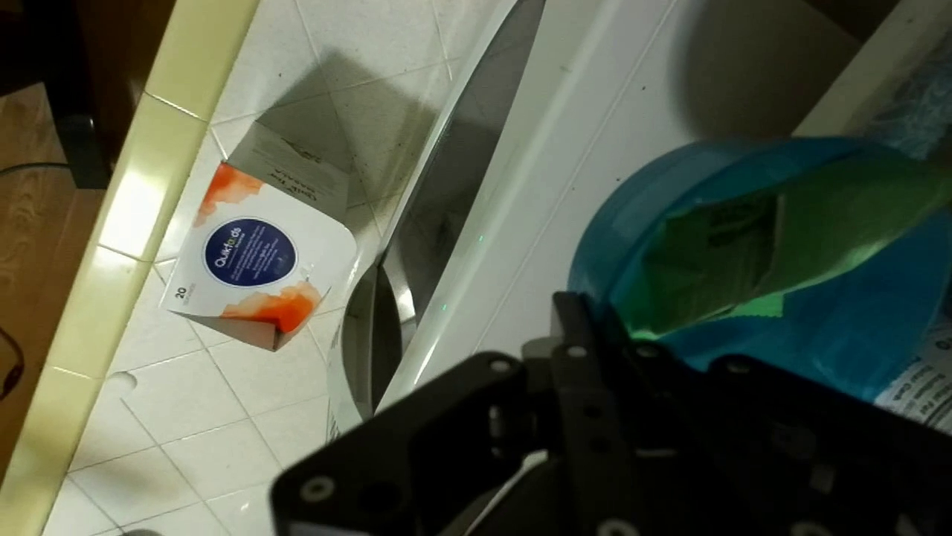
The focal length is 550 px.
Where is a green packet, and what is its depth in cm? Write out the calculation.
Position in the image: (751, 246)
Opposite edges: (765, 188), (799, 288)
Span in pixels = √((799 − 765)² + (288 − 188)²) = 106 px
True span ≈ 2.9 cm
Distance from the camera = focal length × true span ÷ span in pixels = 550 × 2.9 ÷ 106 = 15.0 cm
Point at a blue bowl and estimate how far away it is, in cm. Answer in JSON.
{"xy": [840, 328], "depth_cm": 19.4}
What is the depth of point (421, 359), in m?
0.33
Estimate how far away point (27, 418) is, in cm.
58.5
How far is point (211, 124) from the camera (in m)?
0.48
